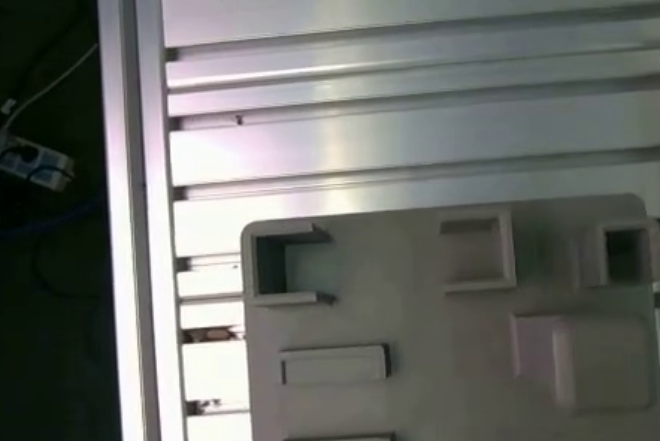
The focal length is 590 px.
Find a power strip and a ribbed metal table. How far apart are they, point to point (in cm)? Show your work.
Power strip: pixel (14, 159), depth ≈ 116.2 cm
Ribbed metal table: pixel (456, 118), depth ≈ 32.5 cm
Gap across the image ≈ 82.3 cm
Depth gap = 116.2 - 32.5 = 83.7 cm
Distance = √(gap across the image² + depth gap²) = √(82.3² + 83.7²) = 117.4 cm
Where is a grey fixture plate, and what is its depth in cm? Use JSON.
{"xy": [439, 389], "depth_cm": 31.2}
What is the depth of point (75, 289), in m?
1.165
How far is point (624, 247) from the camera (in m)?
0.296
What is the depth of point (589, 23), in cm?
32.4
